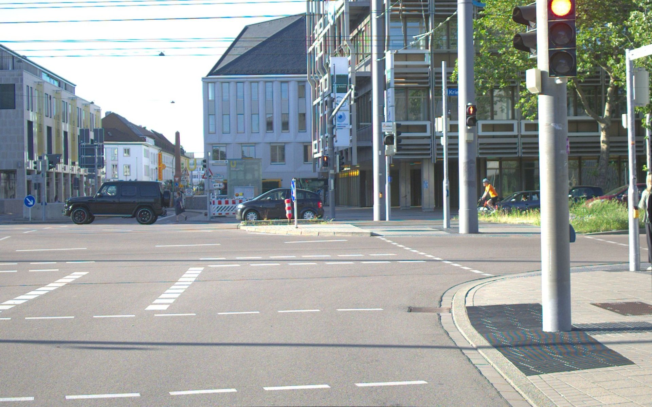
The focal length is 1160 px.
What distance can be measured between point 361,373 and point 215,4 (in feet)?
85.8

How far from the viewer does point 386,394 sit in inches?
326

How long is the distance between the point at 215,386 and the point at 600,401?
2.77m

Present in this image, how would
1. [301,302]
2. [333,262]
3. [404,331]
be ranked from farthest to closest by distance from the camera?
[333,262] > [301,302] > [404,331]

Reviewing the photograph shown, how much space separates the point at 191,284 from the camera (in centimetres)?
1714

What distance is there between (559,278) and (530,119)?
162 ft

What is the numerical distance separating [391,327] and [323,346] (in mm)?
1536

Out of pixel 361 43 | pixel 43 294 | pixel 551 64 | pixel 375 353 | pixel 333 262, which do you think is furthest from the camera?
pixel 361 43

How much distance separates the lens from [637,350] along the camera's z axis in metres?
10.2

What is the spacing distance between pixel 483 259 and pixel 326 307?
8.63 m

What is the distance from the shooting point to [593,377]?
28.9 feet

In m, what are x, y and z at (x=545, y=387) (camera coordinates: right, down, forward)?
(1.63, 1.38, 8.54)

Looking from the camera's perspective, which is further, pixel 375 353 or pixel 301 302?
pixel 301 302

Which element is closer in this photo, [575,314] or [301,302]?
[575,314]

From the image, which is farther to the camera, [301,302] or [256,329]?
[301,302]

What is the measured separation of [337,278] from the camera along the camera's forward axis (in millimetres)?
18090

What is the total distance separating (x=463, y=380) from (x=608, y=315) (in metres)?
4.53

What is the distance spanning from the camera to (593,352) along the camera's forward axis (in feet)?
33.3

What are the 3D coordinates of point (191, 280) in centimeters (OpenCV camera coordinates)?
(-203, 124, 1778)

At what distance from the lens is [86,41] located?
33.7 meters

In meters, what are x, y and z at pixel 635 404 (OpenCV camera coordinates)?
(2.08, 1.36, 7.76)

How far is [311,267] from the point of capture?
2016 cm

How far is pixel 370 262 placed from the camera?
2121 centimetres
